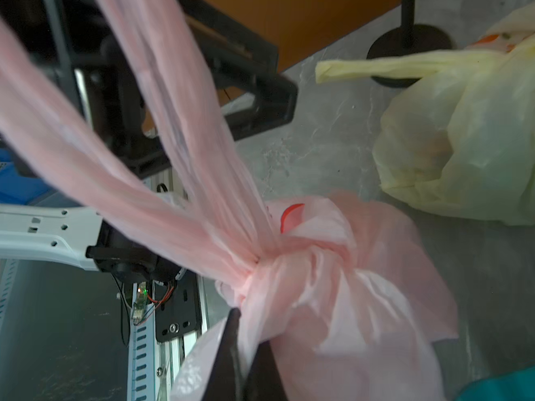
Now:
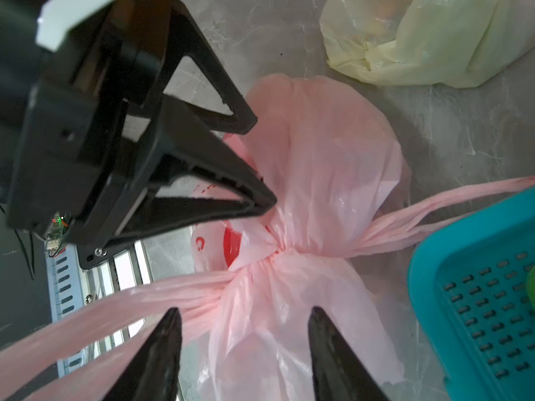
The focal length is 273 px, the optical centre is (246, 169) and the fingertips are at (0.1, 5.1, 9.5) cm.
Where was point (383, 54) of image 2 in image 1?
[430, 189]
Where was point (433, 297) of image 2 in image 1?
out of view
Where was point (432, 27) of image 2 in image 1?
[470, 179]
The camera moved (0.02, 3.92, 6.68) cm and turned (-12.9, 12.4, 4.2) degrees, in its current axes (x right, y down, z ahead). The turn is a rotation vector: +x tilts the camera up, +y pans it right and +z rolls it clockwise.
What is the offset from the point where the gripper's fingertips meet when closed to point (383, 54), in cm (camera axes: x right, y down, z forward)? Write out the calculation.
Same point in image 1: (430, 189)
Lens distortion: small, but non-square pixels can throw off triangulation
Depth ≈ 24.9 cm
Right of the camera ≈ 12.6 cm
Down from the camera ≈ -9.8 cm
Offset = (right, down, depth) - fingertips = (12.6, -9.8, 24.9) - (0.1, 5.1, 9.5) = (12.5, -14.9, 15.4) cm
Would closing now pinch that exact spot? no
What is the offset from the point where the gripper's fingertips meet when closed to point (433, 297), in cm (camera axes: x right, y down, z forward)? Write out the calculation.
Same point in image 1: out of view, so can't triangulate
Depth ≈ 16.0 cm
Right of the camera ≈ 11.0 cm
Down from the camera ≈ 7.0 cm
Offset = (right, down, depth) - fingertips = (11.0, 7.0, 16.0) - (0.1, 5.1, 9.5) = (10.9, 1.9, 6.5) cm
Would closing now pinch that exact spot? no
